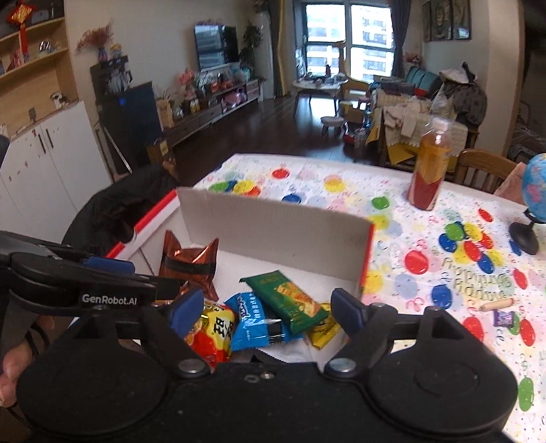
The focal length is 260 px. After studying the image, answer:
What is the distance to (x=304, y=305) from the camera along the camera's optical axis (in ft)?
0.80

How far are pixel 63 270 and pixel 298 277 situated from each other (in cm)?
29.9

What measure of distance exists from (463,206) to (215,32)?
390.6cm

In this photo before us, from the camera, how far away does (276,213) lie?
0.32 meters

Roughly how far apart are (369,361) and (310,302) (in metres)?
0.20

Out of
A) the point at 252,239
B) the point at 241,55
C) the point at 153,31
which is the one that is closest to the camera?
the point at 252,239

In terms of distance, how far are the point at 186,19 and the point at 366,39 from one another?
3085 mm

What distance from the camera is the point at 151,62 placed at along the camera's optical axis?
7.094 ft

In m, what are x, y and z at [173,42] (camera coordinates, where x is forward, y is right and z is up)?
(2.322, -1.164, 2.146)

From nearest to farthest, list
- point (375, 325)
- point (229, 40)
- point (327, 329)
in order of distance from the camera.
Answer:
1. point (375, 325)
2. point (327, 329)
3. point (229, 40)

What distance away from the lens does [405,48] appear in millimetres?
3238

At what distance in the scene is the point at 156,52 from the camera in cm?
216.4

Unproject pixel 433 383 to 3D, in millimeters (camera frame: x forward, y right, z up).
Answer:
(42, 38, -37)

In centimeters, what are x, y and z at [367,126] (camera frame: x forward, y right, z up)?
(254.4, 103.8, 105.3)

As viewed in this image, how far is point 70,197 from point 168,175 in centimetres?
137.9

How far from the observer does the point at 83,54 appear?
137.8 cm

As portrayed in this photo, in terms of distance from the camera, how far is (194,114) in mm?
2679

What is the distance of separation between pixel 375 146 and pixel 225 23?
3039mm

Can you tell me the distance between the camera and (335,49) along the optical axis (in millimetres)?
3829

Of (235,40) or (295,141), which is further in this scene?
(235,40)

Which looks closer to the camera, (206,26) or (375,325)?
(375,325)

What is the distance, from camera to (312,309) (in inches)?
9.60

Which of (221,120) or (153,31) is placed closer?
(153,31)
